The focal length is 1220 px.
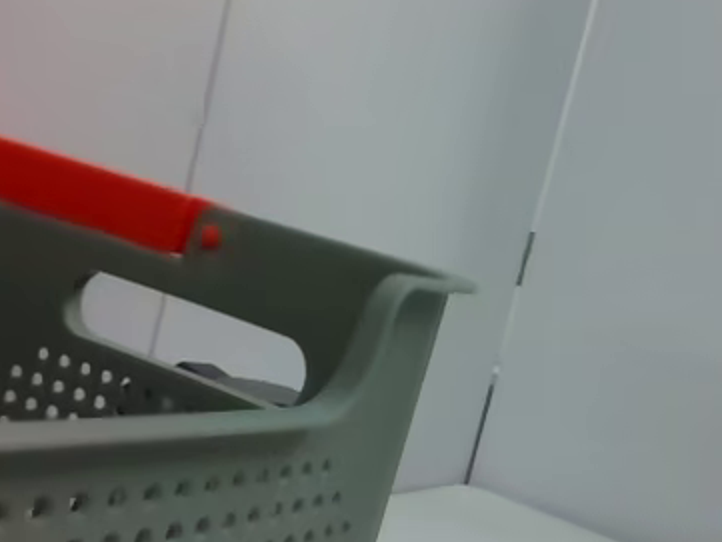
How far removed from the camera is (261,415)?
0.28 metres

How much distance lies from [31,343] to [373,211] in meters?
0.32

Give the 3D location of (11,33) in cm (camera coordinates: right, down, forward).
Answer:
(-14.2, -9.7, 52.2)

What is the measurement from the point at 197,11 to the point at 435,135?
0.24m

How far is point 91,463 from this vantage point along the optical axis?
243 millimetres

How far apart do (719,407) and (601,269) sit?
137 millimetres

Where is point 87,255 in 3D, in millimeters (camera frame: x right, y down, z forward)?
(-104, -6, 475)

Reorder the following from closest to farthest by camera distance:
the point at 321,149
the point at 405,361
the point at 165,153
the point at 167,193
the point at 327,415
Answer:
1. the point at 327,415
2. the point at 405,361
3. the point at 167,193
4. the point at 165,153
5. the point at 321,149

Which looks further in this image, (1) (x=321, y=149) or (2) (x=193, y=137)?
(1) (x=321, y=149)

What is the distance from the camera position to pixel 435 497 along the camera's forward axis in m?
0.90

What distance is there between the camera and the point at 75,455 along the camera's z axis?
0.774 feet

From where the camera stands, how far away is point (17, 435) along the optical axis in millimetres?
220

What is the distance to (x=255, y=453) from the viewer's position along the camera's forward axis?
290 mm

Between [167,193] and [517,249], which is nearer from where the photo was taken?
[167,193]

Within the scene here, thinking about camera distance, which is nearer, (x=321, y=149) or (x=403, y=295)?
(x=403, y=295)

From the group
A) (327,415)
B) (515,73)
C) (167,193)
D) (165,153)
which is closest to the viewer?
(327,415)

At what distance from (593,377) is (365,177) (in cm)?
28.1

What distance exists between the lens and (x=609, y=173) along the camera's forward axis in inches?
36.29

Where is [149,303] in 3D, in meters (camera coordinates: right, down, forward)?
(-0.108, 0.017, 0.632)

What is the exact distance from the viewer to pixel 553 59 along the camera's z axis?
902 mm

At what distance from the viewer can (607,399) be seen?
0.91 m

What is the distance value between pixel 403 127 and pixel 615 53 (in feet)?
0.79

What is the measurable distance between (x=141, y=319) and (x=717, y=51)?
0.49m
